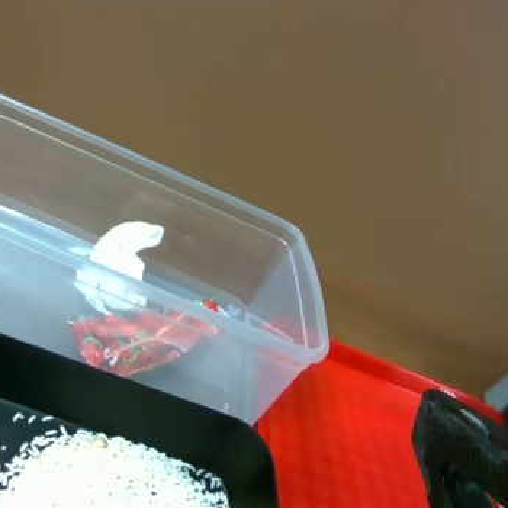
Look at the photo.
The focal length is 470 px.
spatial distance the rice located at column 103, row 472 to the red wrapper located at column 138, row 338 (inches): 3
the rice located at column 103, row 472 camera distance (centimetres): 26
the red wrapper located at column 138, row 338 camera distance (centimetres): 27
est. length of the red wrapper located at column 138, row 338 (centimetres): 8
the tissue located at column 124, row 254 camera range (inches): 15
